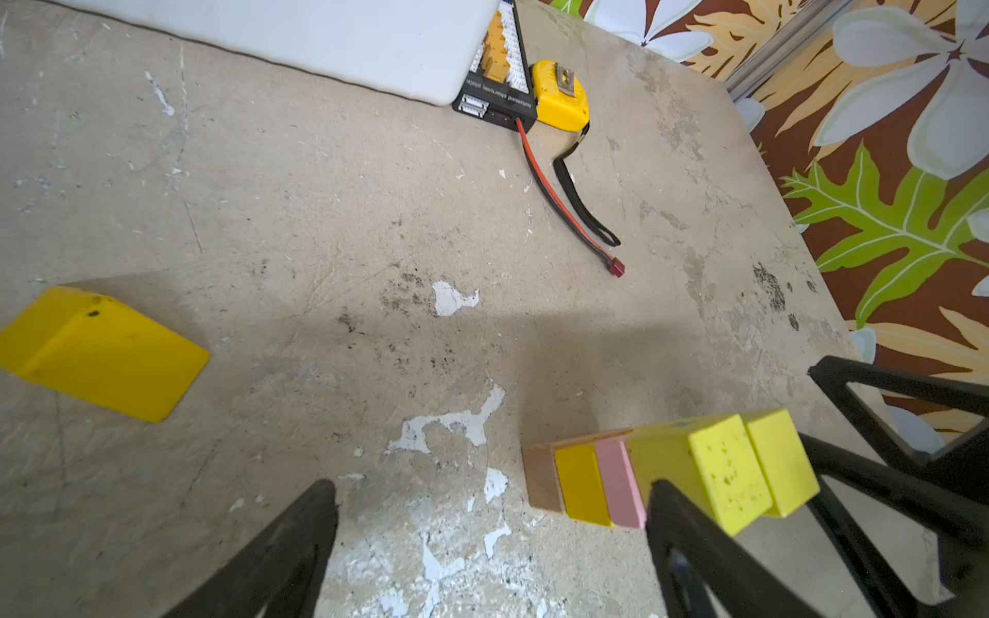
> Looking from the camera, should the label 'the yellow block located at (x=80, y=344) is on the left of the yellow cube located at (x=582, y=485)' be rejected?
No
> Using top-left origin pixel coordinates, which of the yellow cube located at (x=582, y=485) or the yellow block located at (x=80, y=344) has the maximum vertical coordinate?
The yellow cube
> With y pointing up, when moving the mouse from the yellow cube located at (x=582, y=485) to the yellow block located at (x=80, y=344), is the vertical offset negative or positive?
Positive
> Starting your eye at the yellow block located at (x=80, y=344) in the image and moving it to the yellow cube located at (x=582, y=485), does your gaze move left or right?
Right
